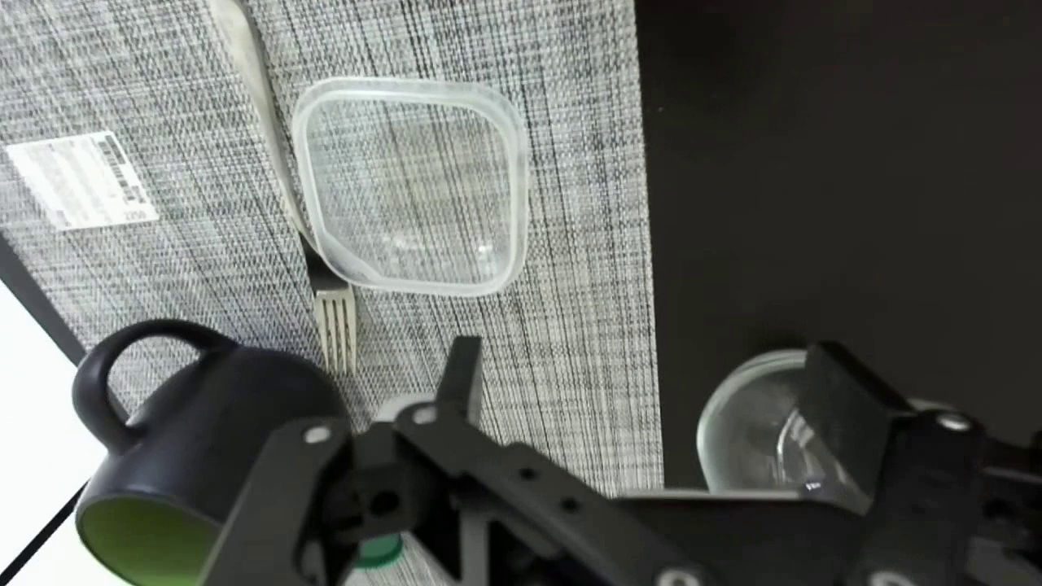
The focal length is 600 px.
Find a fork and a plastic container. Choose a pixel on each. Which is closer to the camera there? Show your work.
Fork: pixel (335, 325), depth ≈ 31.4 cm
Plastic container: pixel (414, 192), depth ≈ 26.8 cm
Compare the depths: 26.8 < 31.4
Closer to the camera: plastic container
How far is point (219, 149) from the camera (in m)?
0.269
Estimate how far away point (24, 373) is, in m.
0.388
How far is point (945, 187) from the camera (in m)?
0.234
